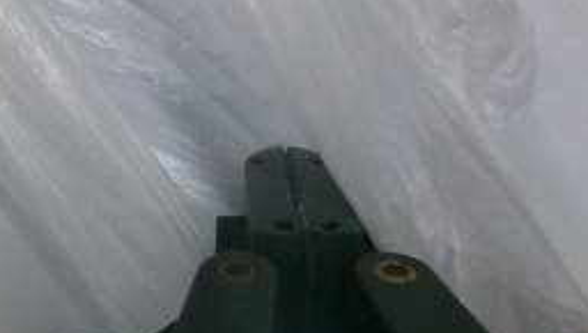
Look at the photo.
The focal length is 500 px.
Less than 30 cm from the camera: is that where the plastic bag at column 134, row 58 is?
1: No
2: Yes
2
Is it the spot at column 382, row 283 or the spot at column 313, row 171 that's closer to the camera?
1: the spot at column 313, row 171
2: the spot at column 382, row 283
2
From where this photo was taken, how far away is the spot at column 70, row 65?
1: 12.3 cm
2: 23.4 cm
3: 3.4 cm
4: 6.4 cm
1
Distance from camera: which is greater, the spot at column 262, row 329 or the spot at column 56, row 322?
1: the spot at column 56, row 322
2: the spot at column 262, row 329
1
How far do you reckon the spot at column 375, row 70 is from the plastic bag at column 134, row 58?
1: 1.7 cm
2: 3.3 cm
3: 6.5 cm
3
From the camera, how far is the spot at column 513, row 132?
1: 14.4 cm
2: 9.8 cm
3: 6.6 cm
1
What is the Euclidean distance between the spot at column 70, row 65 and the spot at column 313, row 171?
1: 1.4 cm
2: 4.1 cm
3: 6.9 cm
4: 2.4 cm
3
distance from camera to the spot at column 375, row 70?
1: 13.9 cm
2: 49.1 cm
3: 26.1 cm
1
